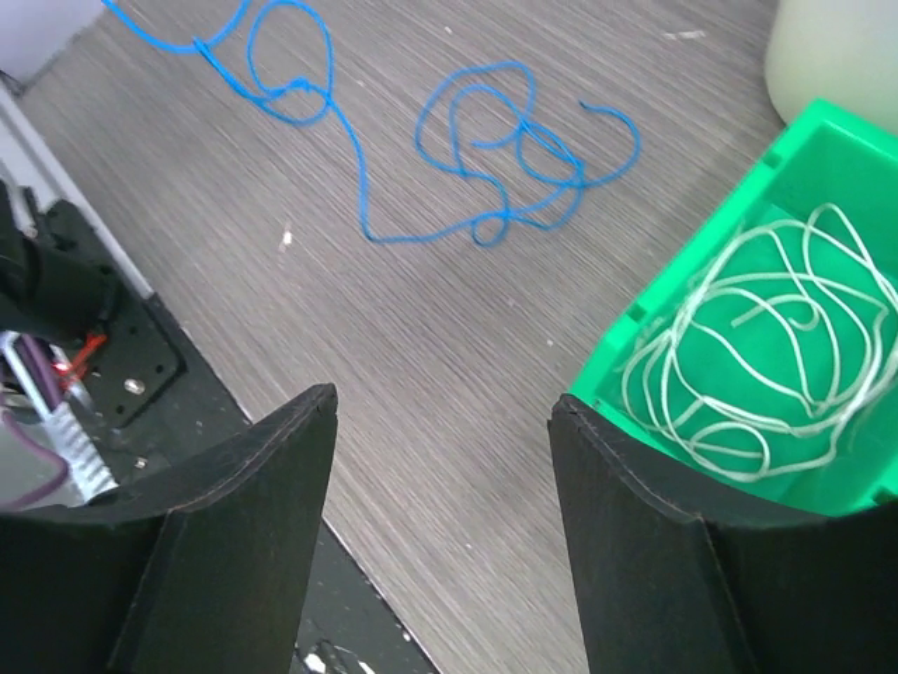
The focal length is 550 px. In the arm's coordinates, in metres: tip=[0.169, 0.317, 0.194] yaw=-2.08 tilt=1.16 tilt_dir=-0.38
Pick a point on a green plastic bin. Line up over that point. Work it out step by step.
Green plastic bin: pixel (834, 157)
Where the gripper would land: (531, 448)
Error right in the picture: about 0.146 m
Error up in the picture: about 0.117 m
Picture right, in the arm's axes = (cos(yaw), sin(yaw)) = (cos(-2.08), sin(-2.08)) = (-0.487, -0.873)
Picture up, in the arm's axes = (-sin(yaw), cos(yaw)) = (0.873, -0.487)
Move = error right * picture right + error up * picture up = 0.146 * (-0.487, -0.873) + 0.117 * (0.873, -0.487) = (0.031, -0.184) m
Goal = tip + move = (0.169, 0.317) + (0.031, -0.184) = (0.200, 0.133) m
Length of the move = sqrt(0.031^2 + (-0.184)^2) = 0.187 m
Lined up before the move (within 0.02 m)? 0.187 >= 0.02, so no
